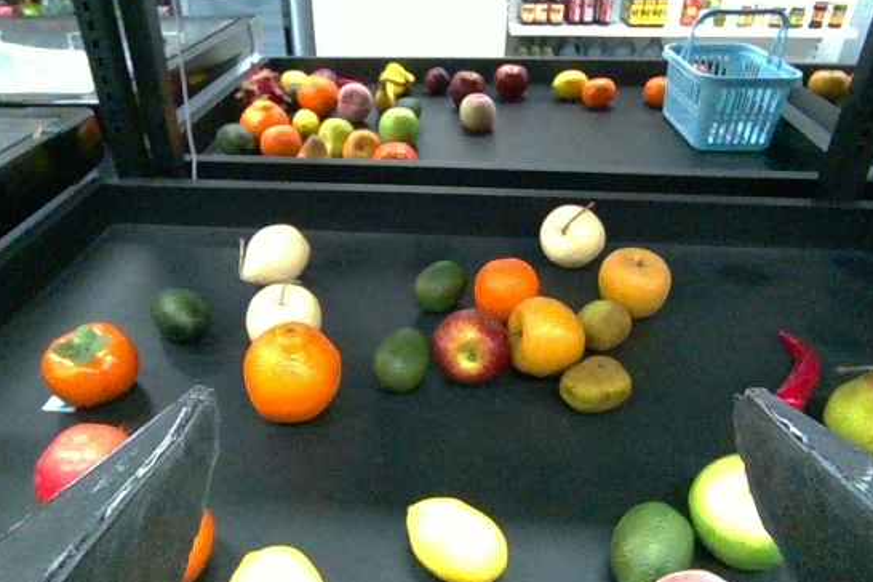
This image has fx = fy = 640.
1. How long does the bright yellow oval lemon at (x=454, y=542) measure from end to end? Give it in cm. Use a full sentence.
At full length, the bright yellow oval lemon at (x=454, y=542) measures close to 9.0 centimetres.
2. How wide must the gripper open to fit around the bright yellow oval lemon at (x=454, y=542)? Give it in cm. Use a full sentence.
The true width of the bright yellow oval lemon at (x=454, y=542) is 5.9 centimetres.
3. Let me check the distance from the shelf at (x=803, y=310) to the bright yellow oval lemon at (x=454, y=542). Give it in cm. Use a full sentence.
The bright yellow oval lemon at (x=454, y=542) lies at a distance from the shelf at (x=803, y=310) of about 60.8 centimetres.
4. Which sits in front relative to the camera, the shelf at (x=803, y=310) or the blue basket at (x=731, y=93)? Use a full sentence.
Of the shelf at (x=803, y=310) and the blue basket at (x=731, y=93), the shallower in depth is the shelf.
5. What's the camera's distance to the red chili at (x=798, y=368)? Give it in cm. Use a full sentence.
The red chili at (x=798, y=368) has a depth from the camera of 69.9 centimetres.
